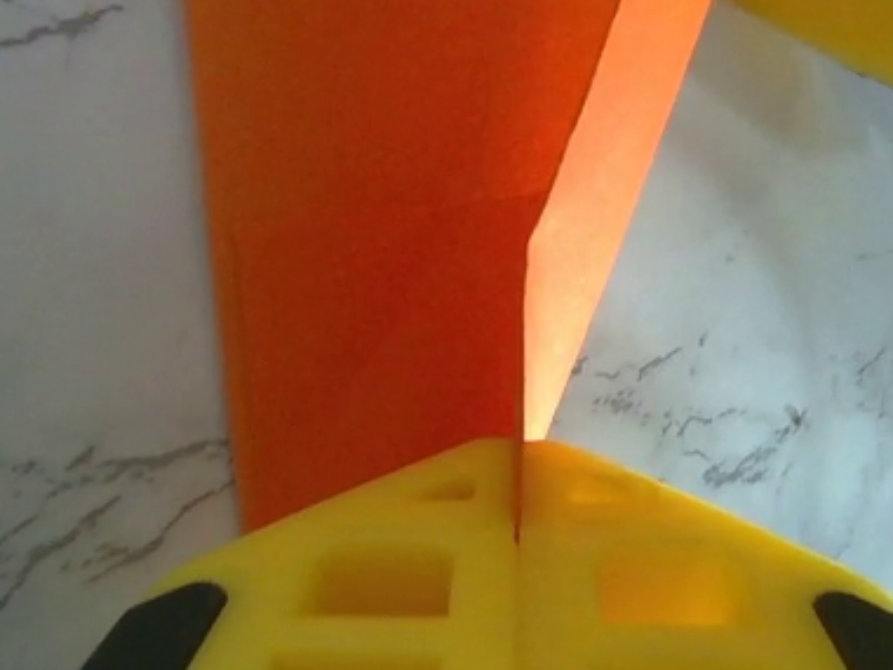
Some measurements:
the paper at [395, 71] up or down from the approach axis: up
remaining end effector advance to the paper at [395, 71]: 0.02 m
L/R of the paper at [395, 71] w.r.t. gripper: left
